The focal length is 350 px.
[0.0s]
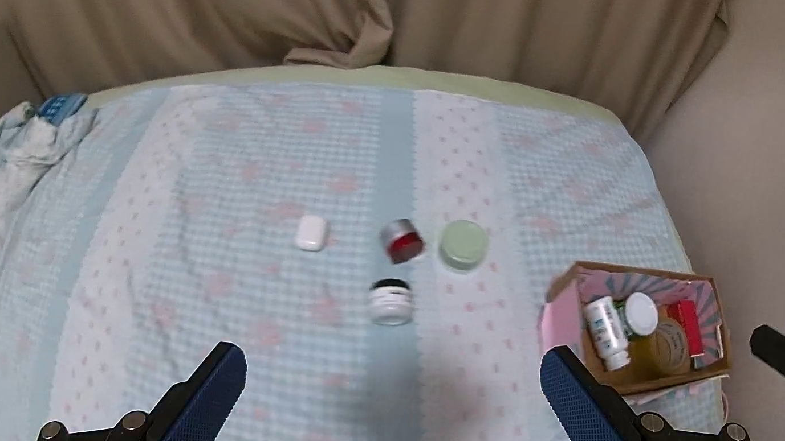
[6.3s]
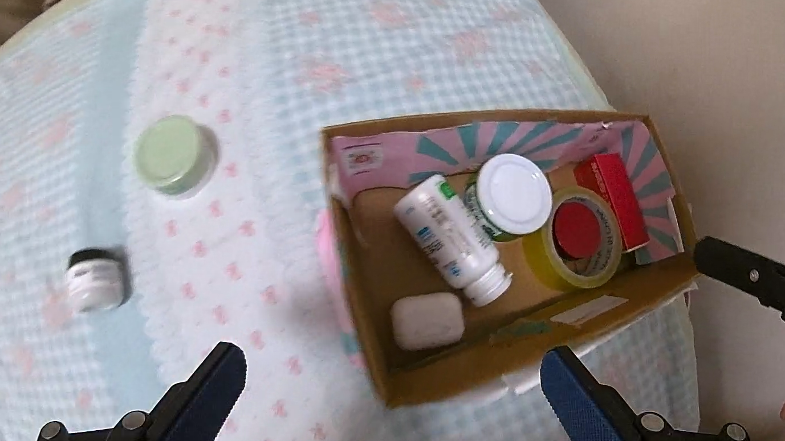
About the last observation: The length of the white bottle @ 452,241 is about 0.11 m.
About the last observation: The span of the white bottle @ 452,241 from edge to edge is 0.05 m.
